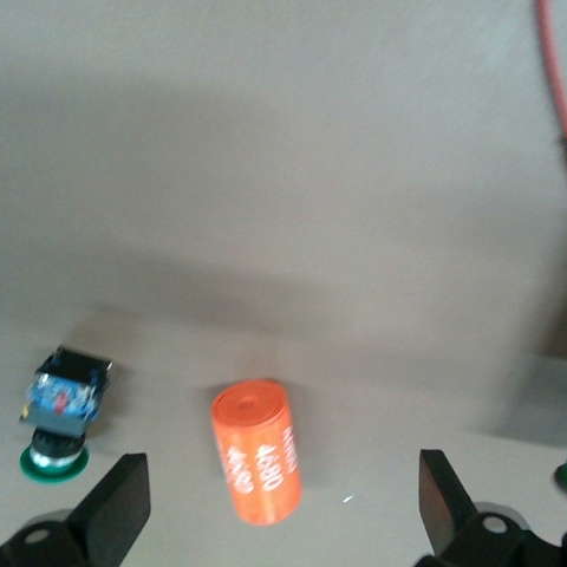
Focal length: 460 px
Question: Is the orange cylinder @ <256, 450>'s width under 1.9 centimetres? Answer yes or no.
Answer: No.

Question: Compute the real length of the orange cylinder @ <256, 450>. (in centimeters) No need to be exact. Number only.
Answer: 9

